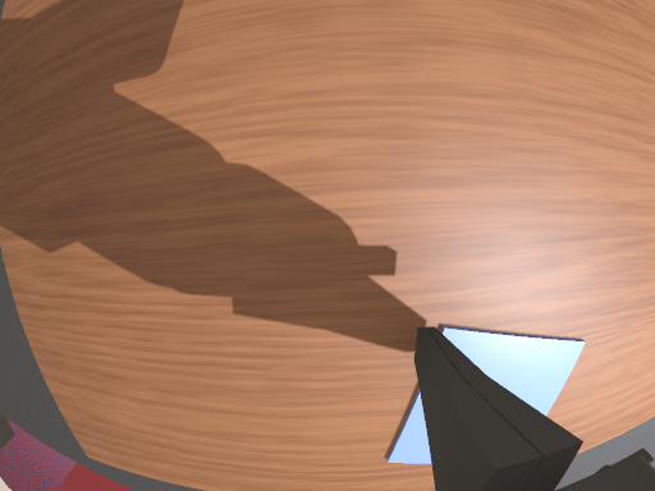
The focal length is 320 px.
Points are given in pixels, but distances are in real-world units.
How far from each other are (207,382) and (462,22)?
190 mm

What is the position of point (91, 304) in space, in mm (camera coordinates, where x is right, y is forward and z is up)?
(-119, 129, -30)

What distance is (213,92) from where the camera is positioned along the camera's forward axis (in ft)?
0.345

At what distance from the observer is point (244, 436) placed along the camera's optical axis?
14.4 cm

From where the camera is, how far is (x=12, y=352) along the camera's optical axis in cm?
14.9

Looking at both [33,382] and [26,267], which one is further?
[33,382]

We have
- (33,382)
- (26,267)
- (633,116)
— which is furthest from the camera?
(33,382)

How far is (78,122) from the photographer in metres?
0.108

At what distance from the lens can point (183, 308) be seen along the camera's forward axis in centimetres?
12.7

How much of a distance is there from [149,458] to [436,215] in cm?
22.4

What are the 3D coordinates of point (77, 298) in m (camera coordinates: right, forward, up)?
(-0.129, 0.129, -0.027)

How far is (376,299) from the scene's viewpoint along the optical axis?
12.2 centimetres

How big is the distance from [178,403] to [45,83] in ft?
0.593

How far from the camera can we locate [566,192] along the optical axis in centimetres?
10.8

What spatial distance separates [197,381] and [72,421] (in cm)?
14.0

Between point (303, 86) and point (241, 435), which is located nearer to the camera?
point (303, 86)

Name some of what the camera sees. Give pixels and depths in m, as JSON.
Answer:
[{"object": "tile", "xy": [508, 365], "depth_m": 0.125}]

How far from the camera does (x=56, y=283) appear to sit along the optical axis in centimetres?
12.8
